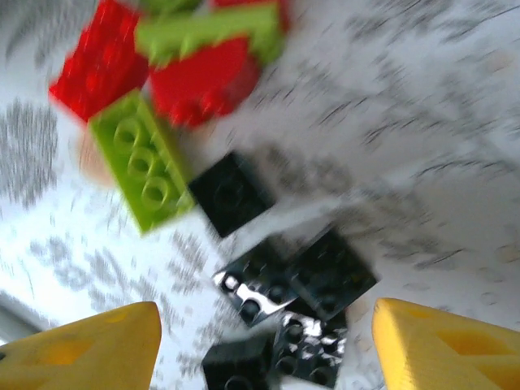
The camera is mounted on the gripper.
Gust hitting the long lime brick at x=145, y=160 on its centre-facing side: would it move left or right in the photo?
Left.
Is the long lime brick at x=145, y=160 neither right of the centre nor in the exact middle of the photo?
Yes.
